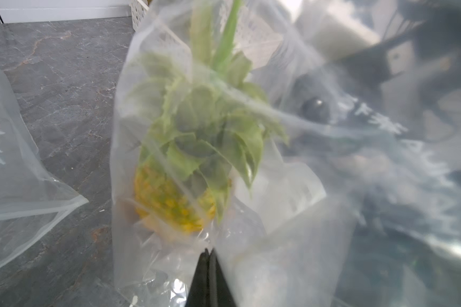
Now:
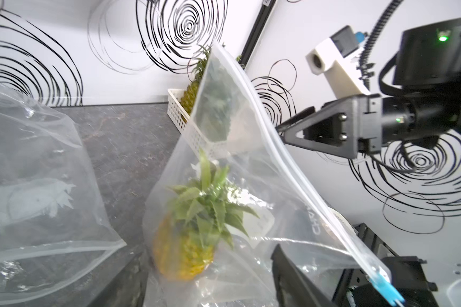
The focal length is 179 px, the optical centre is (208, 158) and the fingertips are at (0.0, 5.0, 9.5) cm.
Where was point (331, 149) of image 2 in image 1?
out of view
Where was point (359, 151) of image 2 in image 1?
out of view
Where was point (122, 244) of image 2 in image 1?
[82, 201]
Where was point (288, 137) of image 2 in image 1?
out of view
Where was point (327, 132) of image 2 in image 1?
out of view
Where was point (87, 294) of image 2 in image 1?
[42, 272]
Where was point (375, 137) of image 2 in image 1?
out of view
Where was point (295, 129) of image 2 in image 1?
out of view
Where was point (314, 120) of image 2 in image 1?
out of view
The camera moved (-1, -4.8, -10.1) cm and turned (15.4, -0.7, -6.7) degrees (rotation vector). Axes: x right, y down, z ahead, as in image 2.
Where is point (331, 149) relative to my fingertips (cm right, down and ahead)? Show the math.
Same point in image 1: out of view, so can't triangulate
Estimated depth ≈ 21.1 cm
Right of the camera = (x − centre x) × depth / focal length = (331 − 208) × 21.1 / 179 = 14.5 cm
Down from the camera = (y − centre y) × depth / focal length = (149 − 158) × 21.1 / 179 = -1.1 cm
From the fingertips = (right, down, depth) − fingertips = (14.5, -1.1, 21.1) − (0.0, 5.0, 9.5) = (14.5, -6.1, 11.6) cm
Would closing now pinch that exact spot? no
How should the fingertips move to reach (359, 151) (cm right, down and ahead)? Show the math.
Same point in image 1: out of view, so can't triangulate
Estimated depth ≈ 21.3 cm
Right of the camera = (x − centre x) × depth / focal length = (359 − 208) × 21.3 / 179 = 18.0 cm
Down from the camera = (y − centre y) × depth / focal length = (151 − 158) × 21.3 / 179 = -0.8 cm
From the fingertips = (right, down, depth) − fingertips = (18.0, -0.8, 21.3) − (0.0, 5.0, 9.5) = (18.0, -5.8, 11.8) cm
Would closing now pinch that exact spot? no
